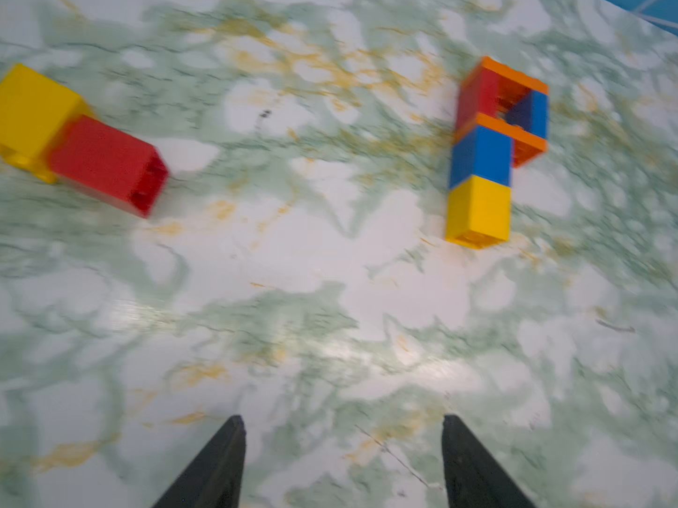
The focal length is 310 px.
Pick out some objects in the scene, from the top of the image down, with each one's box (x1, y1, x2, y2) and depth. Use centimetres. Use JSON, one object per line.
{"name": "red toy block", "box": [454, 70, 499, 129], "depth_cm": 23.9}
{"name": "blue toy block", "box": [505, 90, 548, 139], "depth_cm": 24.9}
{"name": "red toy block", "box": [48, 116, 169, 218], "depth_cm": 16.2}
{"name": "blue toy block", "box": [449, 125, 513, 190], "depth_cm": 22.8}
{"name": "yellow toy block", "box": [445, 176, 511, 249], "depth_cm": 21.9}

